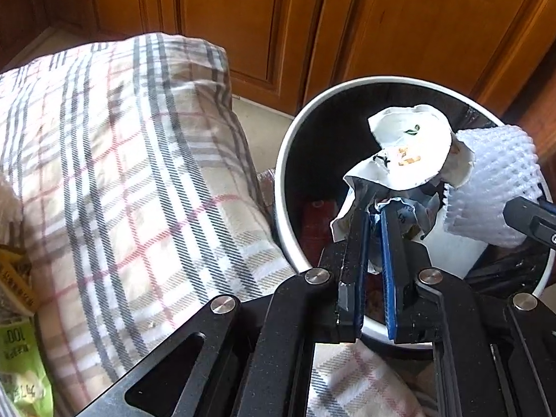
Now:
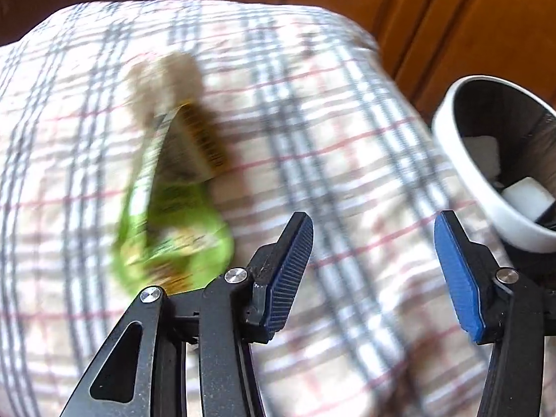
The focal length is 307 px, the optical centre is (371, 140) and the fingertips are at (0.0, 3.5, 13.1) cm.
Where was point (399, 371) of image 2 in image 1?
out of view
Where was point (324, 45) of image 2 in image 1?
[130, 101]
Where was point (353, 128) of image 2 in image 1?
[149, 226]
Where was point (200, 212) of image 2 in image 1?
[31, 355]
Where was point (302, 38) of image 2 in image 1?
[111, 97]
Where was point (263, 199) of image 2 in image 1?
[76, 334]
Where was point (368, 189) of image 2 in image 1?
[170, 315]
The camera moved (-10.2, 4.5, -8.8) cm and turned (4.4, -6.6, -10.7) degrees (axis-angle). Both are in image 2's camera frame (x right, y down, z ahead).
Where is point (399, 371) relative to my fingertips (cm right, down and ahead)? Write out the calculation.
In image 1: out of view, so can't triangulate
Depth ≈ 12.1 cm
Right of the camera ≈ 1.4 cm
Down from the camera ≈ 11.6 cm
Offset = (right, down, depth) − fingertips = (1.4, 11.6, 12.1) − (0.0, 3.5, 13.1) = (1.4, 8.1, -1.0) cm
Is that point where the fingertips would close? no
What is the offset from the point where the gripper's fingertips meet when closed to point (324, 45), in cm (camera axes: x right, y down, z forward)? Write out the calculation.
In image 1: (130, 101)
Lens distortion: too large to triangulate
Depth ≈ 28.0 cm
Right of the camera ≈ -4.4 cm
Down from the camera ≈ -9.0 cm
Offset = (right, down, depth) − fingertips = (-4.4, -9.0, 28.0) − (0.0, 3.5, 13.1) = (-4.4, -12.5, 14.9) cm
Is that point where the fingertips would close? no
